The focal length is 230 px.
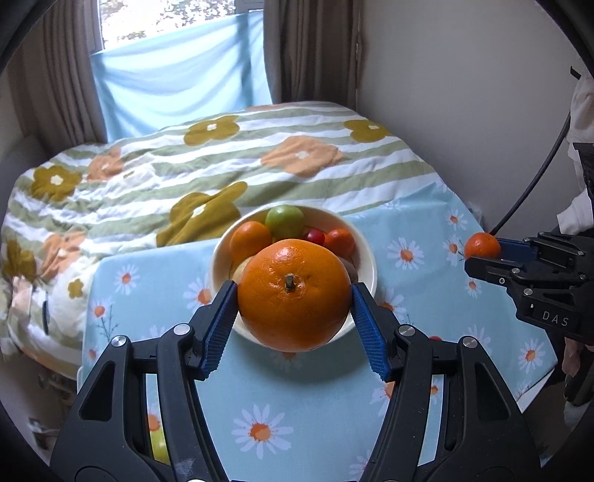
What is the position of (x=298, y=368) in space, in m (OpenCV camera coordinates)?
(0.003, 0.154, 0.214)

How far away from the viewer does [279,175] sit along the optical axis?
688 mm

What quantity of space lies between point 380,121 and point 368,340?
1328mm

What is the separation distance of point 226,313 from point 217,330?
0.01 metres

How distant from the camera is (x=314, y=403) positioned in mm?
187

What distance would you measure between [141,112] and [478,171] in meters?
1.81

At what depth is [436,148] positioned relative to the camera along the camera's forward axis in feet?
2.76

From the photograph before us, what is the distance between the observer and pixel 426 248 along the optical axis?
317mm

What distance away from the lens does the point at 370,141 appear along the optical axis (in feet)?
2.80

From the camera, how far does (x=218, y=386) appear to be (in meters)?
0.20

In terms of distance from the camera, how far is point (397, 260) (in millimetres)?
304

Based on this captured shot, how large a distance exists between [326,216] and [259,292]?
234 mm

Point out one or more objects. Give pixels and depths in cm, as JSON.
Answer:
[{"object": "bowl", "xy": [366, 253], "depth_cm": 27.5}]

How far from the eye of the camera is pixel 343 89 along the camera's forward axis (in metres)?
1.25

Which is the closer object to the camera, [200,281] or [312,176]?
[200,281]

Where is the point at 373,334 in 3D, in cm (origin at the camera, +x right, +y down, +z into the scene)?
(3.0, 4.2, 7.7)

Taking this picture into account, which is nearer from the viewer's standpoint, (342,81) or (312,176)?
(312,176)

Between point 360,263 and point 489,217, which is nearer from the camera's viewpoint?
point 360,263
